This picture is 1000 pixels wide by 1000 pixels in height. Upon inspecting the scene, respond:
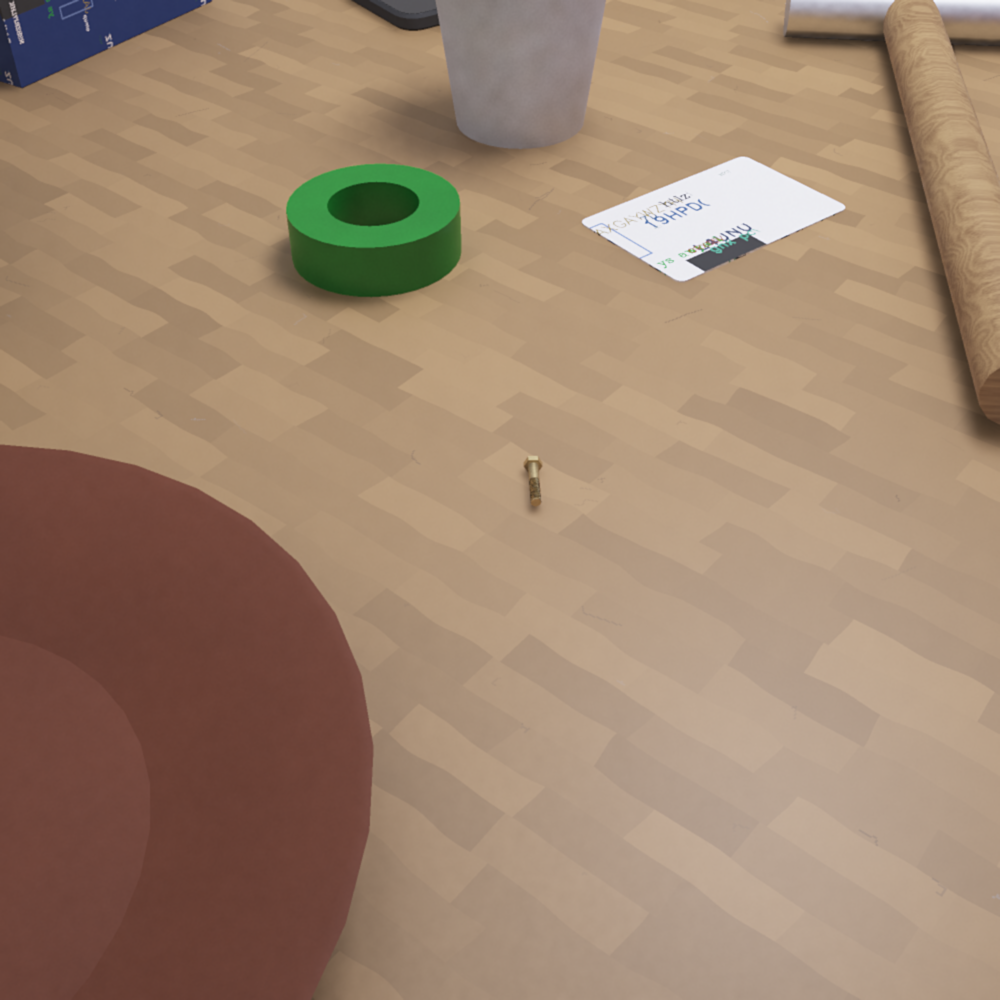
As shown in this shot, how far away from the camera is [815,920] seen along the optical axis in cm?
25.2

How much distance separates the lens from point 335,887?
232 millimetres

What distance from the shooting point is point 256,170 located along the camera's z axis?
0.497 meters

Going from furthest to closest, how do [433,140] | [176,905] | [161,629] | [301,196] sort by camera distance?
[433,140]
[301,196]
[161,629]
[176,905]

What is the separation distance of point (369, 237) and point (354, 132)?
0.404 feet

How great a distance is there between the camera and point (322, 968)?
0.220 m

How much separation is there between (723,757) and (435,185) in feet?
0.809

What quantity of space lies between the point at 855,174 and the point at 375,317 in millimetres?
206

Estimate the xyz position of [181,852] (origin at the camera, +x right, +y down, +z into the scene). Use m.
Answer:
(-0.065, 0.072, 0.256)

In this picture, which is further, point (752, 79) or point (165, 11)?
point (165, 11)

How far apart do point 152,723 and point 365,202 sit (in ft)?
0.766

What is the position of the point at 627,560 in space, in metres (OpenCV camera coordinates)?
(0.033, 0.016, 0.329)

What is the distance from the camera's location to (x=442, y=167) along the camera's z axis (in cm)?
49.8

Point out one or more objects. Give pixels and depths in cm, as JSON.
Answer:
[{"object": "bolt", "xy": [534, 480], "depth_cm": 34.8}, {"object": "card", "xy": [712, 218], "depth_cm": 46.4}]

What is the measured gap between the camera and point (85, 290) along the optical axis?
1.413ft

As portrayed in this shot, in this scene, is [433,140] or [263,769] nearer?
[263,769]

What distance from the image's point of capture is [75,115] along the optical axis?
0.536 m

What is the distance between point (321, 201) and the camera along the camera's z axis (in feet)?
1.436
